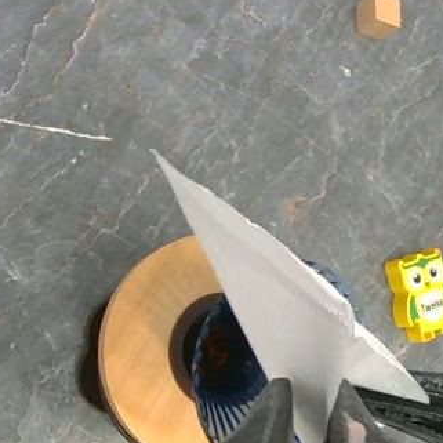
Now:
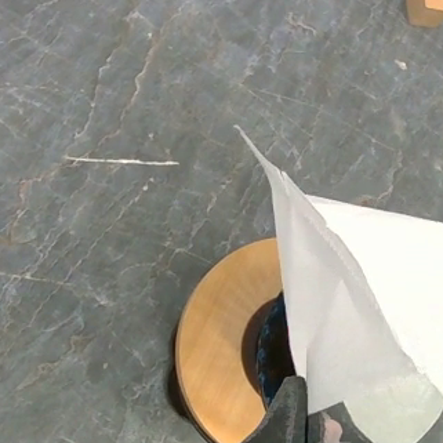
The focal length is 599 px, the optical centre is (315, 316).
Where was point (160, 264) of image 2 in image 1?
[83, 243]
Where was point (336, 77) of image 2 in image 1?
[281, 74]
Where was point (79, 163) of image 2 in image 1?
[2, 125]
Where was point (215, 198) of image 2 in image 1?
[148, 180]
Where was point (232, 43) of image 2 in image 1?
[180, 22]
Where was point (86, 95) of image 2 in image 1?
[16, 52]
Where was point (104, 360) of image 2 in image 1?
[11, 340]
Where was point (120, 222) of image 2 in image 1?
[43, 194]
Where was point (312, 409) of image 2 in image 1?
moved
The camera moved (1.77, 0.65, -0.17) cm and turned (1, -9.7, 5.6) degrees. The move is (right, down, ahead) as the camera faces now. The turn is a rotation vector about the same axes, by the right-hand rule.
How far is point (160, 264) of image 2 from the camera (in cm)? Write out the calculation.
Same point in image 1: (83, 243)
Lens distortion: small
Corrected for the turn = (83, 243) rotated by (-1, 9.7, -5.6) degrees = (188, 274)
Parallax in x = 188 - 160 = 28 px
Pixels from centre = 188 - 315 = -127 px
Depth = (focal length * move right - pixels from centre * move ahead) / parallax = (599 * 1.77 - (-127) * (-0.17)) / 28 = (1060.23 - 21.59) / 28 = 1038.64 / 28 = 37.1 cm
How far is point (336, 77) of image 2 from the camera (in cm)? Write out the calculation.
Same point in image 1: (281, 74)
Lens distortion: small
Corrected for the turn = (281, 74) rotated by (-1, 9.7, -5.6) degrees = (360, 85)
Parallax in x = 360 - 336 = 24 px
Pixels from centre = 360 - 315 = 45 px
Depth = (focal length * move right - pixels from centre * move ahead) / parallax = (599 * 1.77 - 45 * (-0.17)) / 24 = (1060.23 - (-7.65)) / 24 = 1067.88 / 24 = 44.5 cm
